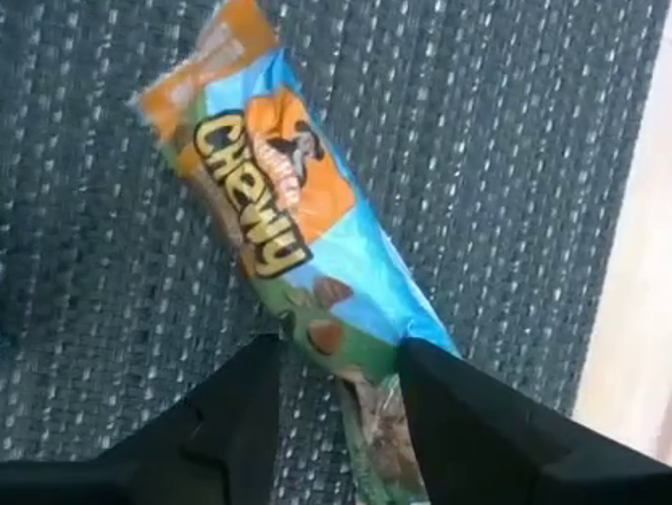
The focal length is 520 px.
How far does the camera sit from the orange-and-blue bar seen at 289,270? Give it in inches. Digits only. 4.2
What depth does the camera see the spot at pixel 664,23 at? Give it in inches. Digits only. 5.7
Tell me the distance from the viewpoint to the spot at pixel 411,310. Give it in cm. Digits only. 11.1
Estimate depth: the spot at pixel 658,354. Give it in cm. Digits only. 15.3
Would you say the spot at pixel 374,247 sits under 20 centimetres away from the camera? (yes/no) Yes.
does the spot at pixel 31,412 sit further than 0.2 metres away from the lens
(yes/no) No.
